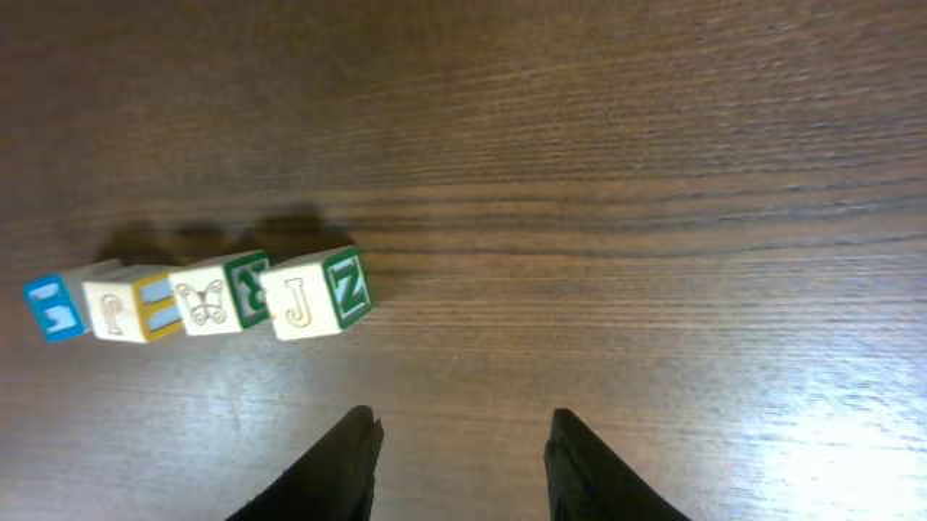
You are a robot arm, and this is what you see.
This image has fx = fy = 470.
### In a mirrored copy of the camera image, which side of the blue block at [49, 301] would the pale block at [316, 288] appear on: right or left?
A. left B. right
A.

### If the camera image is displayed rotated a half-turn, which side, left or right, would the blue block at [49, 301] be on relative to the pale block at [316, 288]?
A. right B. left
A.

